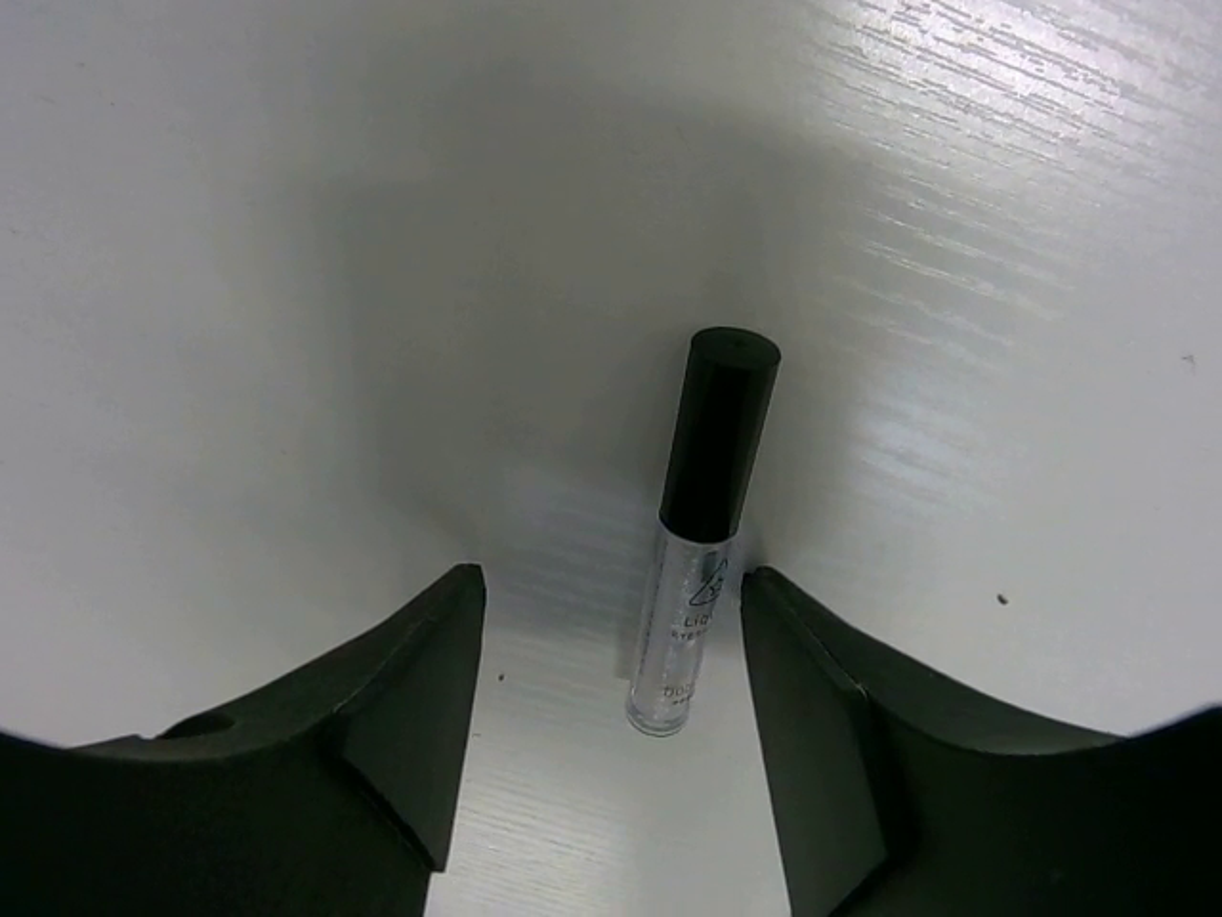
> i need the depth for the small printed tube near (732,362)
It's 11.0 centimeters away.
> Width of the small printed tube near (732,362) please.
1.2 centimeters, roughly.
